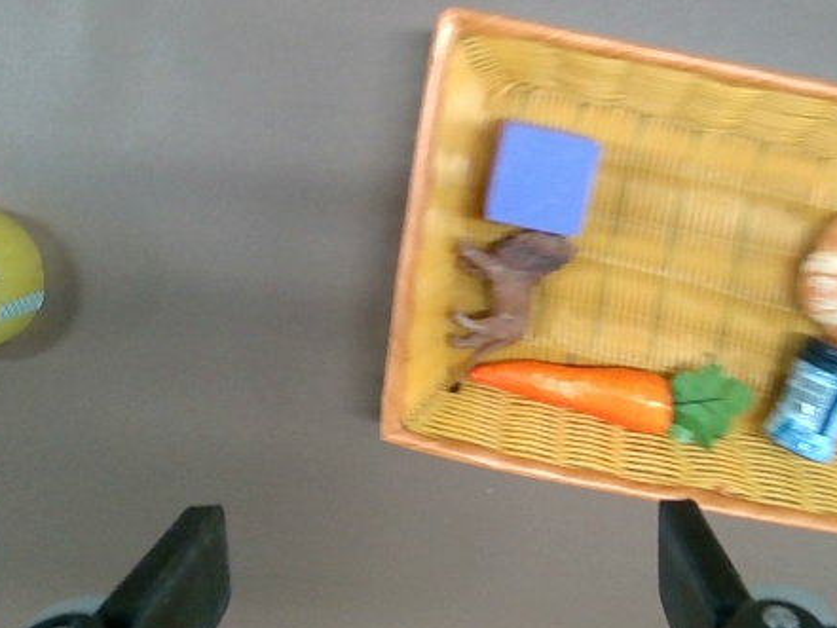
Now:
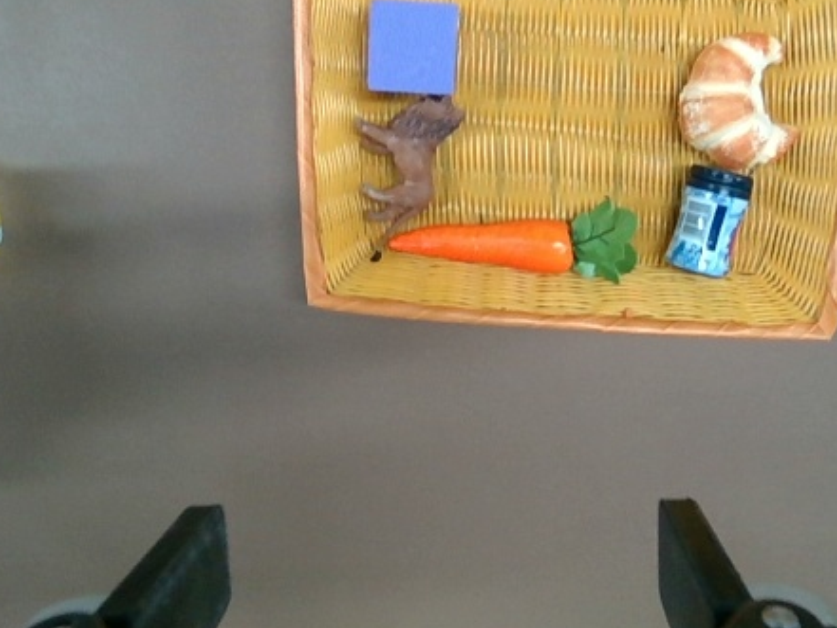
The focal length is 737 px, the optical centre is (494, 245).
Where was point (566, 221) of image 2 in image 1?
[664, 374]
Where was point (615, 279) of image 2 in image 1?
[707, 445]
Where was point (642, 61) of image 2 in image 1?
[768, 217]
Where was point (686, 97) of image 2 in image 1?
[817, 269]
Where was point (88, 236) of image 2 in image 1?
[138, 315]
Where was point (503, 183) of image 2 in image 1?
[602, 323]
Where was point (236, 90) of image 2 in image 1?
[328, 183]
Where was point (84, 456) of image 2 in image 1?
[90, 552]
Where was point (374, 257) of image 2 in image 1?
[453, 387]
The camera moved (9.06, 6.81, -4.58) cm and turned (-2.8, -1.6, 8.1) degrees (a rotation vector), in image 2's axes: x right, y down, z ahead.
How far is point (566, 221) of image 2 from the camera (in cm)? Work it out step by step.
In image 1: (664, 374)
Lens distortion: small
Without the rotation = (664, 374) rotated by (2.8, 1.6, -8.1) degrees = (699, 311)
Parallax in x = 699 - 566 = 133 px
Pixels from centre = 699 - 494 = 205 px
Depth = (focal length * move right - pixels from centre * move ahead) / parallax = (737 * 9.06 - 205 * (-4.58)) / 133 = (6677.22 - (-938.9)) / 133 = 7616.12 / 133 = 57.3 cm
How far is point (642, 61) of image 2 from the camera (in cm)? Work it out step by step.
In image 1: (768, 217)
Lens distortion: small
Without the rotation = (768, 217) rotated by (2.8, 1.6, -8.1) degrees = (783, 140)
Parallax in x = 783 - 642 = 141 px
Pixels from centre = 783 - 494 = 289 px
Depth = (focal length * move right - pixels from centre * move ahead) / parallax = (737 * 9.06 - 289 * (-4.58)) / 141 = (6677.22 - (-1323.62)) / 141 = 8000.84 / 141 = 56.7 cm
